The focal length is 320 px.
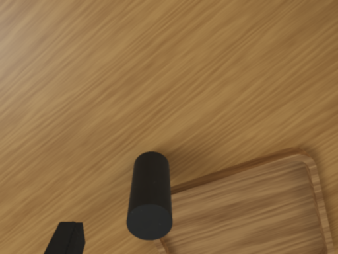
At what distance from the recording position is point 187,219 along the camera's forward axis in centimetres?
31.8

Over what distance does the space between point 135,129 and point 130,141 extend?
0.01 m

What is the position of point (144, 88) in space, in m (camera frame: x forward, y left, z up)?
(0.264, 0.021, 0.032)

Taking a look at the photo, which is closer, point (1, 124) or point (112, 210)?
point (1, 124)

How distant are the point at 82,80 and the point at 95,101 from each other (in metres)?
0.02

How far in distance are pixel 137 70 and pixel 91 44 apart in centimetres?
4.1

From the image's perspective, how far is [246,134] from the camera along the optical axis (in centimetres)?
28.4

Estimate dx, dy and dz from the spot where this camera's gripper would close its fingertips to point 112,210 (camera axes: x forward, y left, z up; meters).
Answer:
(0.198, 0.076, -0.045)

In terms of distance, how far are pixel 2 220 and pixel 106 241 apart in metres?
0.10

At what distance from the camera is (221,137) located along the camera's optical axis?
0.28 m

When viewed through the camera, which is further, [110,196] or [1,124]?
[110,196]

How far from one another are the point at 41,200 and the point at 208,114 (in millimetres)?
180

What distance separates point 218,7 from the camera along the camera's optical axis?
239 millimetres

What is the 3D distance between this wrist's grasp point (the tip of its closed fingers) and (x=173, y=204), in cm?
19.8

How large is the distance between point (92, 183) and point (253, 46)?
189mm

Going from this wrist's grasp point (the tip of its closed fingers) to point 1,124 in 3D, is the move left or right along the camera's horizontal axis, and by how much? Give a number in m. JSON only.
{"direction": "left", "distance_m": 0.163}

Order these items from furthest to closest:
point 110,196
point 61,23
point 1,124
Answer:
point 110,196
point 1,124
point 61,23

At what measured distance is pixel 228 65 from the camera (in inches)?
10.16

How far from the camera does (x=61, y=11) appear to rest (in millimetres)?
237

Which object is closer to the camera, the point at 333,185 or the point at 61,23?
the point at 61,23

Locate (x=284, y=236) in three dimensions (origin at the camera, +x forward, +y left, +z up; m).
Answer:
(0.332, -0.120, -0.115)

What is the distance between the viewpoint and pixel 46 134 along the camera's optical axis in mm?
278

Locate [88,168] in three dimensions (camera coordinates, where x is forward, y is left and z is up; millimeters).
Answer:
(294, 74, -38)

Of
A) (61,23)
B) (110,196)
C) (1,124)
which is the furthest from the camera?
(110,196)

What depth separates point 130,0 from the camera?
235 millimetres

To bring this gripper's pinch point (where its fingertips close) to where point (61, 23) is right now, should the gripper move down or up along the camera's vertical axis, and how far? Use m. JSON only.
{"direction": "up", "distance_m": 0.116}

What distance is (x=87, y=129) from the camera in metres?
0.28
